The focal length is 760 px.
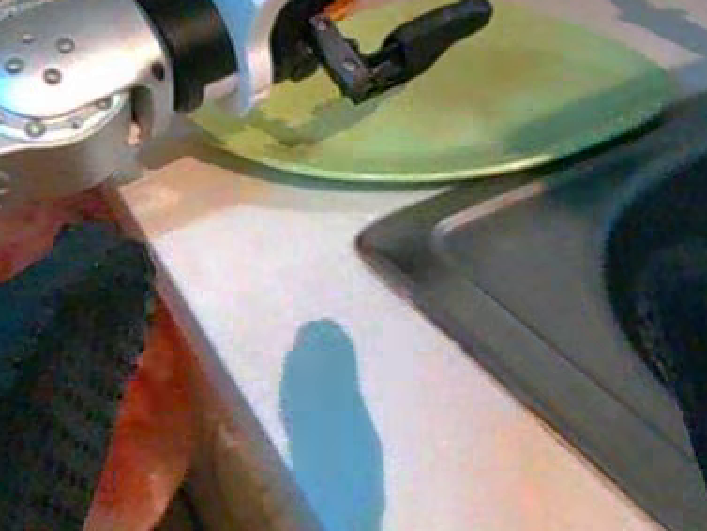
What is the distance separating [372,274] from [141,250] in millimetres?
185

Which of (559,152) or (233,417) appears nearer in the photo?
(233,417)

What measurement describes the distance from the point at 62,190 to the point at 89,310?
19.5 centimetres

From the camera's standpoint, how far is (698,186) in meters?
0.331

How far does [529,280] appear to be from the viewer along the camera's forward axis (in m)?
0.267

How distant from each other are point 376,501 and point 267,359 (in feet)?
0.221

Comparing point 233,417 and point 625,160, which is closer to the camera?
point 233,417

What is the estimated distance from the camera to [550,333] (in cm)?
24.6

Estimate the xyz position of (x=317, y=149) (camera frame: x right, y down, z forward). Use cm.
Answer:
(-1.6, -5.5, 34.9)

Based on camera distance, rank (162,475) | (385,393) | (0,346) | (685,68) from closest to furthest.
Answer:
(0,346), (385,393), (685,68), (162,475)

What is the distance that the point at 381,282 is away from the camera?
0.278 meters

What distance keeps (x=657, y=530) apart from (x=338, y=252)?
15.1cm

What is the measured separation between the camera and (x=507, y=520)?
0.196 m

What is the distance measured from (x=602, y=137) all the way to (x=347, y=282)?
12.4 centimetres

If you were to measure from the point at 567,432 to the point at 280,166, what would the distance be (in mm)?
177

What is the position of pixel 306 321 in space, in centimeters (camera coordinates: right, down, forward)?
(-1.6, 1.9, 26.7)

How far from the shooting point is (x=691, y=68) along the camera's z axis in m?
0.392

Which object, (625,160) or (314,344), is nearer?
(314,344)

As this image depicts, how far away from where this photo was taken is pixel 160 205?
34.8 centimetres

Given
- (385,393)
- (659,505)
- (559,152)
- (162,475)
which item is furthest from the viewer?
(162,475)

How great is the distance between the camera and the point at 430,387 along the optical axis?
0.235 m

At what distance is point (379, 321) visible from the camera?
0.859 feet

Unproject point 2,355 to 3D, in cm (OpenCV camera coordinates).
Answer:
(-3.2, 0.8, 6.8)
